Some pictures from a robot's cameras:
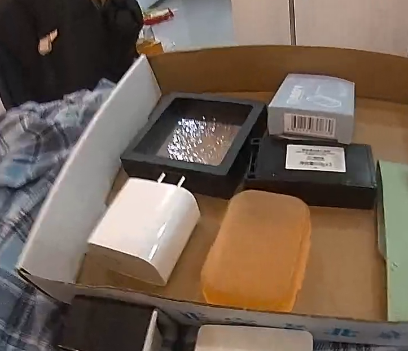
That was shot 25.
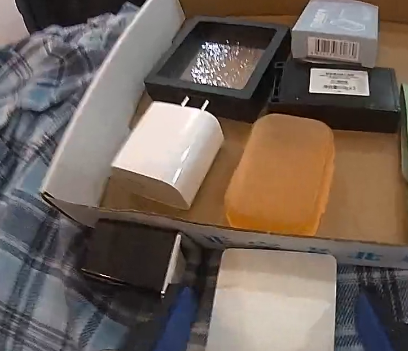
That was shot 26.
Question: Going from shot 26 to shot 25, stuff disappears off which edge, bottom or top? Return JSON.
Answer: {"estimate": "bottom"}

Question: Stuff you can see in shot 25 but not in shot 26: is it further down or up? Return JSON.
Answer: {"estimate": "up"}

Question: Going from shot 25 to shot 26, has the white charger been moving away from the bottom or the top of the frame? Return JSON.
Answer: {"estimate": "the bottom"}

